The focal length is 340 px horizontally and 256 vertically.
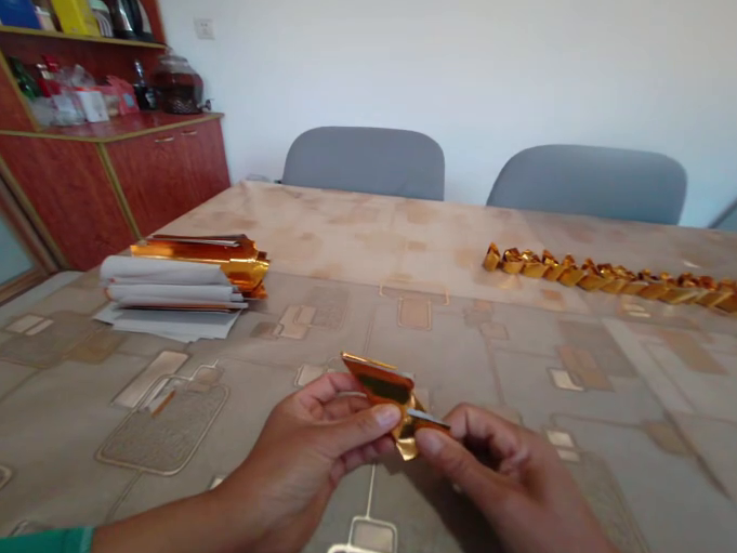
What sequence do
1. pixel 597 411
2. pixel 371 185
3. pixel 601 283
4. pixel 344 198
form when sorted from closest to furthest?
pixel 597 411, pixel 601 283, pixel 344 198, pixel 371 185

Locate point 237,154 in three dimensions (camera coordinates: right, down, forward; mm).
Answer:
(-720, -889, 1713)

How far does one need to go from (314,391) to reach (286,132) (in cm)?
169.5

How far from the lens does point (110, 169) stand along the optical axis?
3.346 feet

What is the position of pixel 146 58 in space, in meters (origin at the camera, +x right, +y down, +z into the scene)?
(-1.013, -1.312, 1.307)

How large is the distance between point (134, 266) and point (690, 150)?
79.60 inches

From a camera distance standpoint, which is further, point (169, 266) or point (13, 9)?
point (13, 9)

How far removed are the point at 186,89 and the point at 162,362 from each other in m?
1.700

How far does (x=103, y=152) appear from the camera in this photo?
0.977 metres

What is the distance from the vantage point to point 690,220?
1.569 metres

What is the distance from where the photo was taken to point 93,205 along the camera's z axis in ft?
3.624

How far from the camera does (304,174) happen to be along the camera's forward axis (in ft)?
2.667

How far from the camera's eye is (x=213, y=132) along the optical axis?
5.111 ft

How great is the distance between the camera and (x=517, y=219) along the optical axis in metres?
0.705

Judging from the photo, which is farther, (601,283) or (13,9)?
(13,9)

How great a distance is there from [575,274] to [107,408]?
0.564m

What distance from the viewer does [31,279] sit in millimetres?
1342

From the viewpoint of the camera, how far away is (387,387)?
253 millimetres

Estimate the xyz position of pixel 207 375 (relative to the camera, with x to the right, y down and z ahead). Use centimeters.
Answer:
(-14.8, 11.7, 32.2)

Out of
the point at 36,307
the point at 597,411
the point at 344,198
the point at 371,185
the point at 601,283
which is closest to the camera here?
the point at 597,411

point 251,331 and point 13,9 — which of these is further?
point 13,9

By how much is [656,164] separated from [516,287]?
1.989 ft

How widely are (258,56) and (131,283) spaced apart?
1.616 meters
